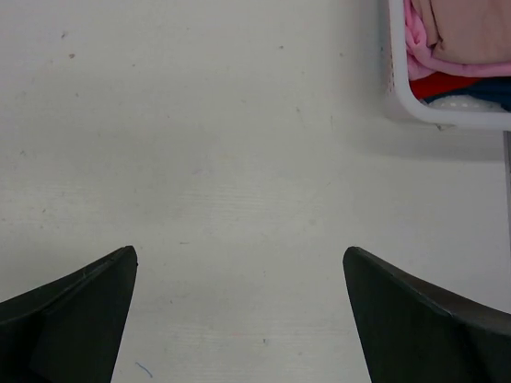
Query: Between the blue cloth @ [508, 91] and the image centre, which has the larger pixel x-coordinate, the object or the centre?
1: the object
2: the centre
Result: 1
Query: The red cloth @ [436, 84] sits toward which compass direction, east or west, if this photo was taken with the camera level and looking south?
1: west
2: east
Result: 1
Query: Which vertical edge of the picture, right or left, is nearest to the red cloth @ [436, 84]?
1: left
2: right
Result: 2
